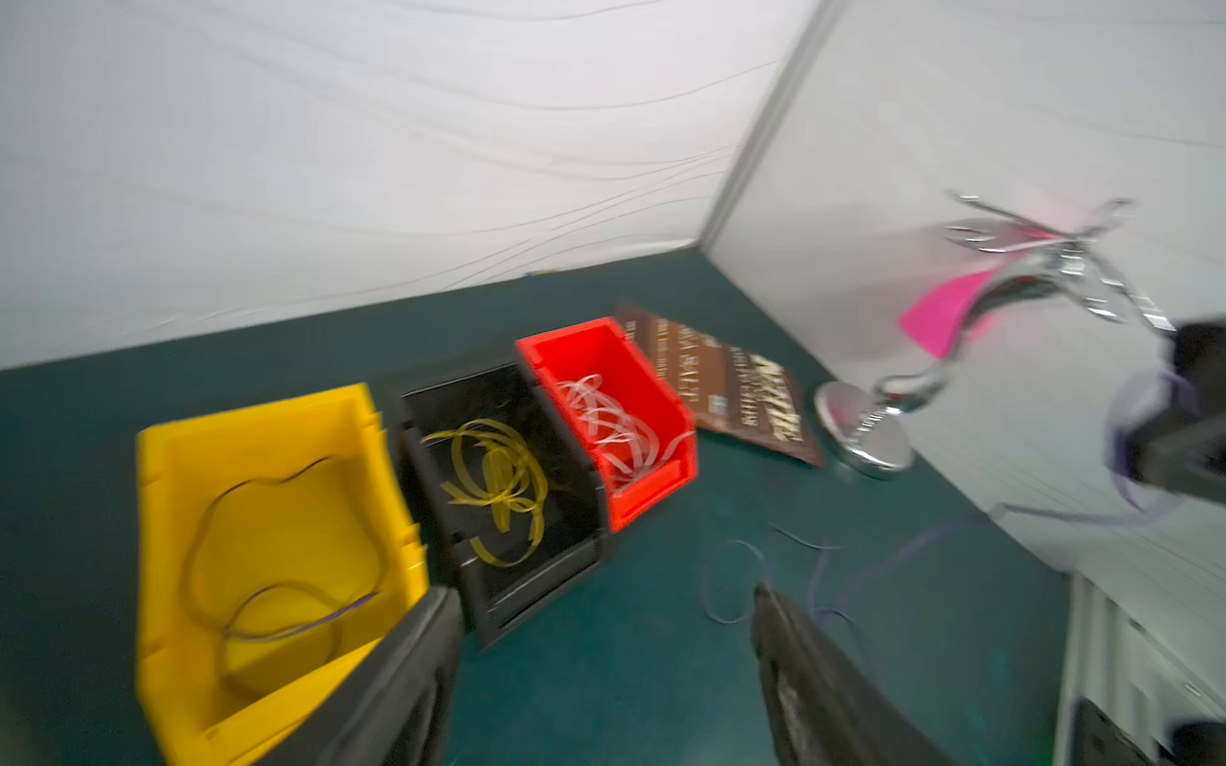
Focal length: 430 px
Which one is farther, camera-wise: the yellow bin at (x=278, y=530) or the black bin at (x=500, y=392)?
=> The black bin
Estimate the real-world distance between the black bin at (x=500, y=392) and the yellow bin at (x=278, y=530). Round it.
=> 19 cm
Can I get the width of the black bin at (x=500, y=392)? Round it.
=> 12 cm
